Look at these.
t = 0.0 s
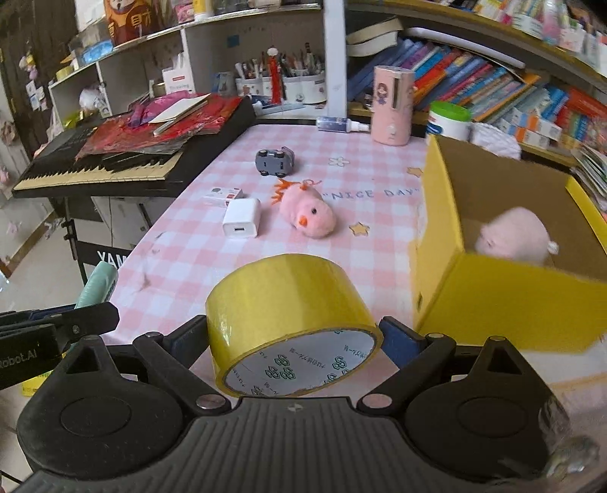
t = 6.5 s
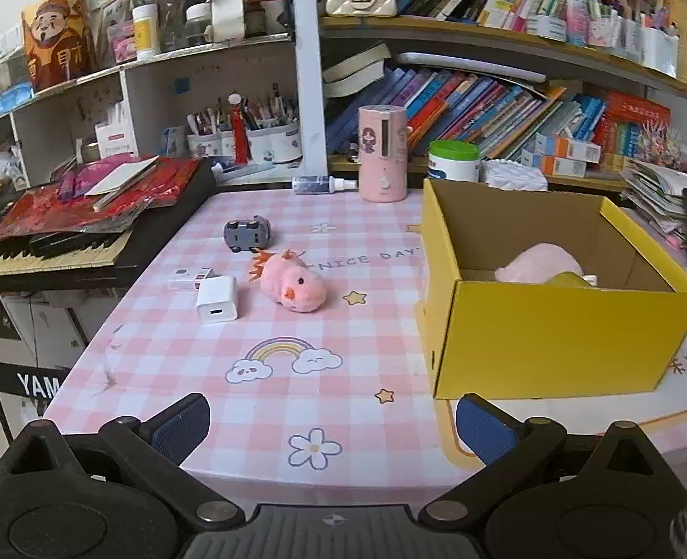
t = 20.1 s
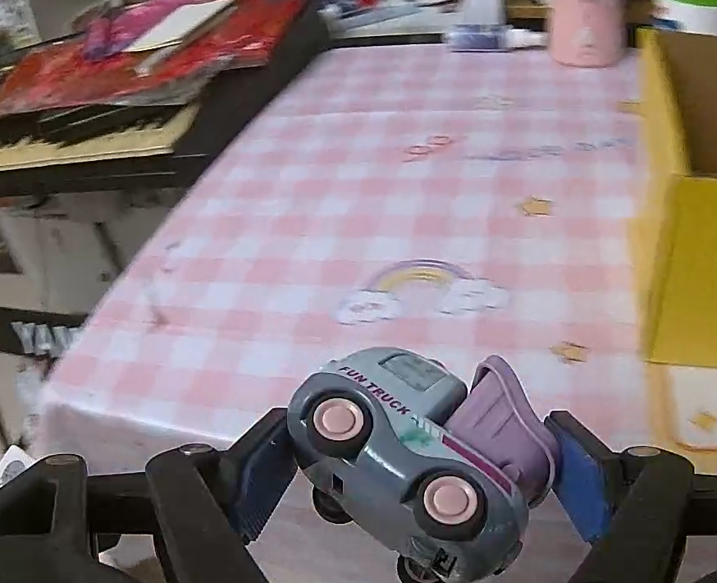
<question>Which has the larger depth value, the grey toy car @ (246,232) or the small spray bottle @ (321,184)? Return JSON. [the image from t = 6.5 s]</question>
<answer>{"estimate": "small spray bottle"}</answer>
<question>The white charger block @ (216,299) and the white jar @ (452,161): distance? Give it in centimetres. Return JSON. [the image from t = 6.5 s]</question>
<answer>{"estimate_cm": 44.3}</answer>
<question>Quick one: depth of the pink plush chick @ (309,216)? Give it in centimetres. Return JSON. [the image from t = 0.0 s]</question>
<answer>{"estimate_cm": 32.4}</answer>
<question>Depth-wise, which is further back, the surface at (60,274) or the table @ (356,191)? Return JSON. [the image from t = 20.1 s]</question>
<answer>{"estimate": "surface at (60,274)"}</answer>
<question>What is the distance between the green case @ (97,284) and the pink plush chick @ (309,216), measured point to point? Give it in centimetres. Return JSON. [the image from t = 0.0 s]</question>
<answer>{"estimate_cm": 23.5}</answer>
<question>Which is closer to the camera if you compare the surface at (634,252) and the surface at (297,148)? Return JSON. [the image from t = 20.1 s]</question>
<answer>{"estimate": "surface at (634,252)"}</answer>
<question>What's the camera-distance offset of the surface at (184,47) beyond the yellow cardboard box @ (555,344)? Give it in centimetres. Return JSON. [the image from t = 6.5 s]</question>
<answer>{"estimate_cm": 43.1}</answer>
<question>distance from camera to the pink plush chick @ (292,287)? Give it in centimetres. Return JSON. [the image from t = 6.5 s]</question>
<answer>{"estimate_cm": 39.3}</answer>
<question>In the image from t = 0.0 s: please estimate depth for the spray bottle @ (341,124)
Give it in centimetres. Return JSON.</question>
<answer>{"estimate_cm": 57.2}</answer>
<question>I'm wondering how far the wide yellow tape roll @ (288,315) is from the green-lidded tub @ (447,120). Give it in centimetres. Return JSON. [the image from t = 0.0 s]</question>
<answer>{"estimate_cm": 54.4}</answer>
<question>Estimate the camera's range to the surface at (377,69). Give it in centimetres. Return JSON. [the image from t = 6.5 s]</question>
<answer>{"estimate_cm": 66.4}</answer>
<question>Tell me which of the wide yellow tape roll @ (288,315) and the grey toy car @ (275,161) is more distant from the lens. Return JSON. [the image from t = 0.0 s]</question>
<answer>{"estimate": "grey toy car"}</answer>
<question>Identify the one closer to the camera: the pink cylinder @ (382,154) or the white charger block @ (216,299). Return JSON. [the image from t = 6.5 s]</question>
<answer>{"estimate": "white charger block"}</answer>
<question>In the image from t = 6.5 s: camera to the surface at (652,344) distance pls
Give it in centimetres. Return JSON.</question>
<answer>{"estimate_cm": 25.8}</answer>
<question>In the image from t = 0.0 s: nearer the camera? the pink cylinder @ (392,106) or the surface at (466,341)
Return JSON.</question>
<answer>{"estimate": "surface at (466,341)"}</answer>
